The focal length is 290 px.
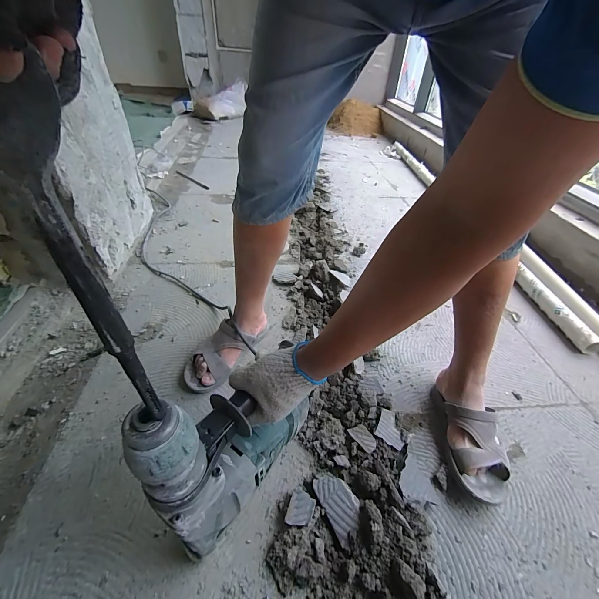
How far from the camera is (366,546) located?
18.14 inches

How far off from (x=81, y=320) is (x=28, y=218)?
28.1cm

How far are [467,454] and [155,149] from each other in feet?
6.897

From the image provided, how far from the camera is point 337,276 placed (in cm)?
97.0

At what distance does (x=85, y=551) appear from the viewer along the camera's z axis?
17.63 inches

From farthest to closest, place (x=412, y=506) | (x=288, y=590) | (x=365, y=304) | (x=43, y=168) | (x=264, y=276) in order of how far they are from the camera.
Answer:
(x=264, y=276) > (x=412, y=506) > (x=288, y=590) > (x=365, y=304) > (x=43, y=168)

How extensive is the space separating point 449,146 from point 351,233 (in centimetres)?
78.2

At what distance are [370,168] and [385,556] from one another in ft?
6.399

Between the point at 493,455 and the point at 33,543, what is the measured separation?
0.774 m

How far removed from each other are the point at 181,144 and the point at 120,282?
1540 mm

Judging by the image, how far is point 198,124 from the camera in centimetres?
245.2

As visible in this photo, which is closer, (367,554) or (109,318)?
(109,318)

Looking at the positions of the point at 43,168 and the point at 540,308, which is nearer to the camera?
the point at 43,168

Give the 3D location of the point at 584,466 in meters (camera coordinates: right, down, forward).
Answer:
(0.556, 0.325, 0.574)

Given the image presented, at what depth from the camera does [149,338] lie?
0.771 metres

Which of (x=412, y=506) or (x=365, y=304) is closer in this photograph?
(x=365, y=304)

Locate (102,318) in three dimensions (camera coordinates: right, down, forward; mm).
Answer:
(-135, 13, 202)

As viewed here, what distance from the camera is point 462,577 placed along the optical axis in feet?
1.467

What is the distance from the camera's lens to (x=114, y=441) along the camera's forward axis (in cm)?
57.2

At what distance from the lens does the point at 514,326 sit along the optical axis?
871 mm

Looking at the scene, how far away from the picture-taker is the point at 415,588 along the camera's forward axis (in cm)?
41.0

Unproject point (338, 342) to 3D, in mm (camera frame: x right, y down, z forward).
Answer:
(43, 47, 320)

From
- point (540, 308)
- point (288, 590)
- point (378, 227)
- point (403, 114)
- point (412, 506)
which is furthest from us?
point (403, 114)
